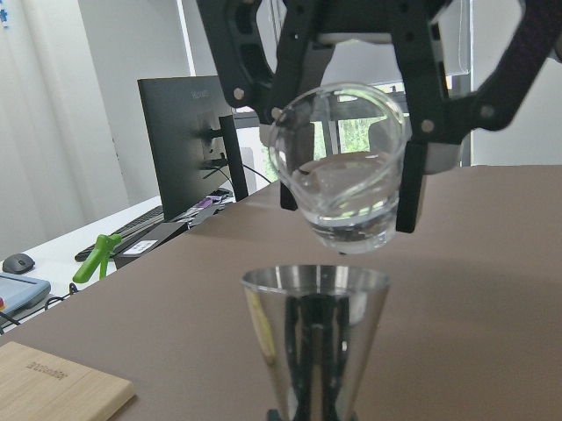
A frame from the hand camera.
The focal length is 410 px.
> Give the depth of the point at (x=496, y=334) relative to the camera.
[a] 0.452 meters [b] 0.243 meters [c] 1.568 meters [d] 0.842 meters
[a]
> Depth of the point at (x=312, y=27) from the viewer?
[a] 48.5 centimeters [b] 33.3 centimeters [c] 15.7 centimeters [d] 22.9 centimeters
[c]
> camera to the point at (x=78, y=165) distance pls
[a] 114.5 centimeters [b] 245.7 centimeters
[b]
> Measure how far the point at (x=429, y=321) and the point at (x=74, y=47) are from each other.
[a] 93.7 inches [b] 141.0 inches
[a]
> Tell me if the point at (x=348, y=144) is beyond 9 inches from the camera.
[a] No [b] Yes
[a]
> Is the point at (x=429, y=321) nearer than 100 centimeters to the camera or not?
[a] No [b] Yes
[b]
